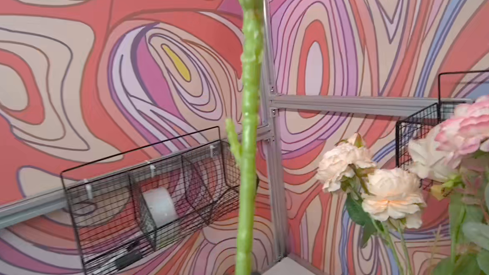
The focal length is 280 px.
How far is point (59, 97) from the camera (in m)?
0.535
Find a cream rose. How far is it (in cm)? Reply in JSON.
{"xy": [394, 198], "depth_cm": 32.5}
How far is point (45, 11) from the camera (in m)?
0.511
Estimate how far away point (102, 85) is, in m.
0.576
